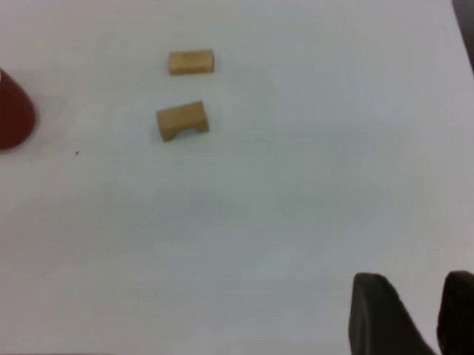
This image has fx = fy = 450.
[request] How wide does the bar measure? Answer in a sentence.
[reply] To fit around the bar, the fingers should spread 3 cm.
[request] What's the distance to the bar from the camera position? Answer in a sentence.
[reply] The distance between the lens and the bar is 67 cm.
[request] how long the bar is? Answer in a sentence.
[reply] The real-world length of the bar comes to approximately 7 cm.
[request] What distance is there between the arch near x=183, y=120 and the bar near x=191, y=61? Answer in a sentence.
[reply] Taking depth into account, the arch and the bar are 13 cm apart.
